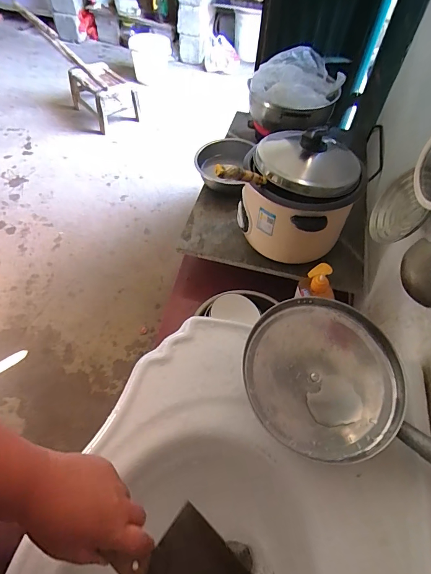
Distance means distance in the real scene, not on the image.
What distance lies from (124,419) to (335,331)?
12.86 inches

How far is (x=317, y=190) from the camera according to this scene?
30.03 inches

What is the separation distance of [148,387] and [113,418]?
2.58 inches

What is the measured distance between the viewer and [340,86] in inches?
44.42

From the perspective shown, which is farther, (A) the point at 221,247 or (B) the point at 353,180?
(A) the point at 221,247

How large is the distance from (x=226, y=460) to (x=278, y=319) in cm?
21.5

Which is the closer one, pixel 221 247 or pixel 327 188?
pixel 327 188

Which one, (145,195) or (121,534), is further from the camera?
(145,195)

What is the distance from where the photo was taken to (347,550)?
1.440 feet

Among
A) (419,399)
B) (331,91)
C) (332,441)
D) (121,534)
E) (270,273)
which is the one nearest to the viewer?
(121,534)

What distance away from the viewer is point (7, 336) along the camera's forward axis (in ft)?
4.580

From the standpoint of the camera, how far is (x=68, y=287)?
60.09 inches

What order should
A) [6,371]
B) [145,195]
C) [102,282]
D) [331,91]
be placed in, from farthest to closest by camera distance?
1. [145,195]
2. [102,282]
3. [6,371]
4. [331,91]

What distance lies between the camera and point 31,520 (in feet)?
1.041

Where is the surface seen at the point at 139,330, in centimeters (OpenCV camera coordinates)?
(-30.8, 17.6, 143.1)

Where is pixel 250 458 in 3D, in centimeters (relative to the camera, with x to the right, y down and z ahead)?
(4.9, 23.9, 49.7)

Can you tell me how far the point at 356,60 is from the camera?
1.631 meters

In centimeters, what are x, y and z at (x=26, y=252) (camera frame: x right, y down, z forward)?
(-87.4, -15.9, 164.6)

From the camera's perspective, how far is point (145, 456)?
49.6cm

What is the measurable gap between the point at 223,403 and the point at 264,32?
5.108ft

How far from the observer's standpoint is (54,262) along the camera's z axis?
1.608 metres

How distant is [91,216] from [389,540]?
1723 millimetres

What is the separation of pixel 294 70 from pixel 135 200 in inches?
44.32
